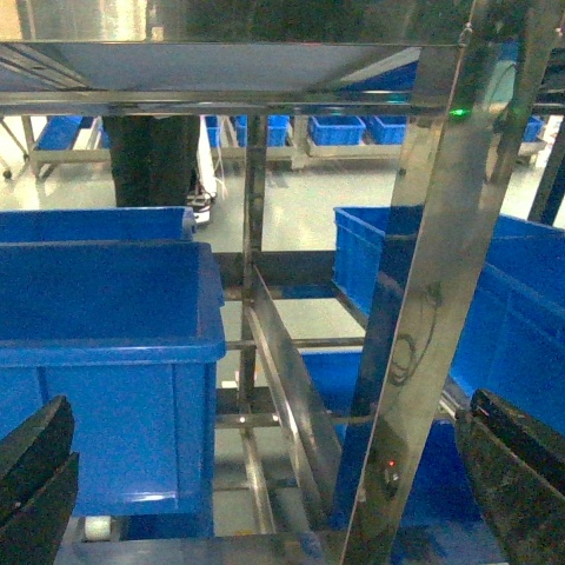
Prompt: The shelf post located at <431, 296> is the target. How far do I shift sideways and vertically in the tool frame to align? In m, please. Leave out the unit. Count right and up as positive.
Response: 0.094, -0.053

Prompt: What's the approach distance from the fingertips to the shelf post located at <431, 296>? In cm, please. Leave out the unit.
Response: 13.2

